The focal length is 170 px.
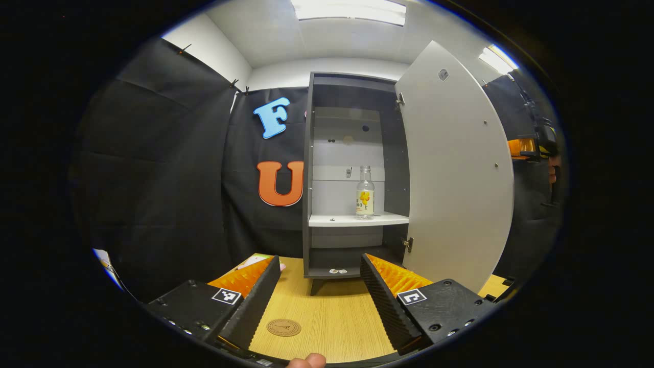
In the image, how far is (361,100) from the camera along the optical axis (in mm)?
648

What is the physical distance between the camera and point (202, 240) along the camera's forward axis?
69.0 centimetres

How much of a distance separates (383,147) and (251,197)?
2.590ft

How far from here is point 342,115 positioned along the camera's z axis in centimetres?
76.1

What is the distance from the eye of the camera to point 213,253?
73.9cm

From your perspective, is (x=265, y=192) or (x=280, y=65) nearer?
(x=265, y=192)

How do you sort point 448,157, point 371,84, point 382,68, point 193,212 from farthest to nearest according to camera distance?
point 382,68, point 193,212, point 371,84, point 448,157

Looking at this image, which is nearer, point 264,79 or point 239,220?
point 239,220

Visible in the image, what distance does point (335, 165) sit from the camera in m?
0.73

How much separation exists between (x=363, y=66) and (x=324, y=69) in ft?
1.52

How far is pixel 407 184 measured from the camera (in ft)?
1.66

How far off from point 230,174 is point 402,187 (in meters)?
0.94

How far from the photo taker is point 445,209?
298mm

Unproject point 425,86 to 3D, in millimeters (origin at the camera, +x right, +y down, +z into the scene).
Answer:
(291, -326, 325)

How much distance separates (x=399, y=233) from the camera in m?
0.53

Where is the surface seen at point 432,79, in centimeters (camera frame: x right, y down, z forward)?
(29.3, -32.7, 28.2)

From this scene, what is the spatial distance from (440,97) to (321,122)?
574mm
